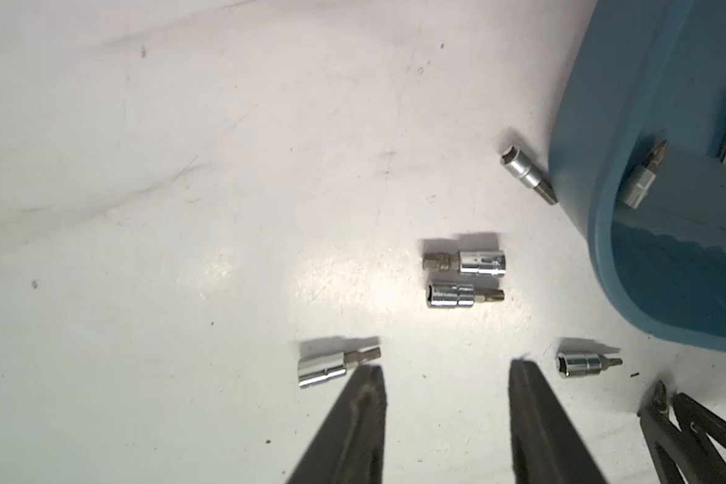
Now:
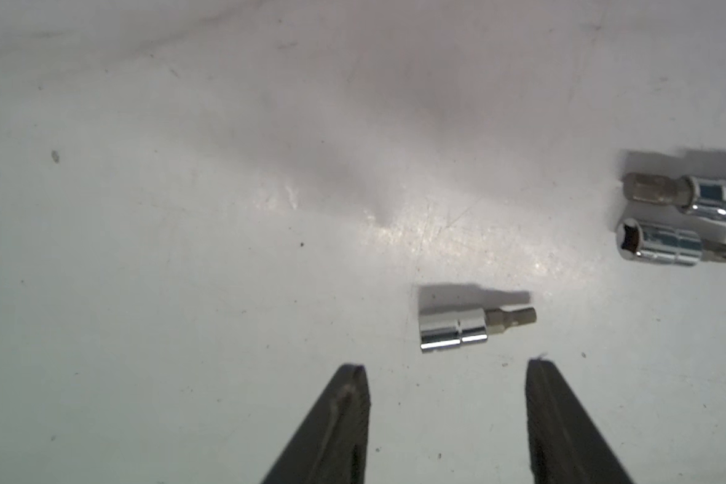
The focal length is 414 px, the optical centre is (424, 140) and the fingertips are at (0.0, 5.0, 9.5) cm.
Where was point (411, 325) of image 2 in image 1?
[294, 370]
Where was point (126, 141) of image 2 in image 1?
[86, 269]
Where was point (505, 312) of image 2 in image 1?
[359, 353]
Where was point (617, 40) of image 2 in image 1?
[400, 177]
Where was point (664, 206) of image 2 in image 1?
[448, 271]
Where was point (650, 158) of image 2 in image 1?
[437, 242]
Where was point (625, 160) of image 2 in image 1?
[422, 244]
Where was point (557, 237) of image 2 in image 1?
[387, 298]
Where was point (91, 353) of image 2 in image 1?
[56, 426]
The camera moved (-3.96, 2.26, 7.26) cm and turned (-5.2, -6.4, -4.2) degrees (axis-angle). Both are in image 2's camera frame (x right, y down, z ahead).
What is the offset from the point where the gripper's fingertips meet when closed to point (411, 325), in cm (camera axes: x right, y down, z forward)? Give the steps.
Match in image 1: (294, 370)
Lens distortion: small
Without the rotation = (294, 370) rotated by (5.2, 6.4, 4.2) degrees = (334, 310)
Disparity in x = 334 - 411 = -77 px
Pixels from centre = 334 - 424 = -90 px
Depth = (focal length * move right - pixels from centre * move ahead) / disparity = (414 * (-3.96) - (-90) * 7.26) / (-77) = (-1639.44 - (-653.4)) / (-77) = -986.04 / (-77) = 12.8 cm
Right of the camera ≈ -0.4 cm
Down from the camera ≈ 5.4 cm
From the fingertips = (right, down, depth) - fingertips = (-0.4, 5.4, 12.8) - (0.0, 5.0, 9.5) = (-0.4, 0.4, 3.3) cm
If I closed now, would that point be between the fingertips? no
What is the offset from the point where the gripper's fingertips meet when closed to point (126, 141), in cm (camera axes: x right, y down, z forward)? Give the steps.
Match in image 1: (86, 269)
Lens distortion: small, but non-square pixels can throw off triangulation
Estimated depth ≈ 10.7 cm
Right of the camera = (x - centre x) * depth / focal length = (126 - 424) * 10.7 / 414 = -7.7 cm
Down from the camera = (y - centre y) * depth / focal length = (141 - 140) * 10.7 / 414 = 0.0 cm
From the fingertips = (right, down, depth) - fingertips = (-7.7, 0.0, 10.7) - (0.0, 5.0, 9.5) = (-7.7, -5.0, 1.2) cm
If I closed now, would that point be between the fingertips? no
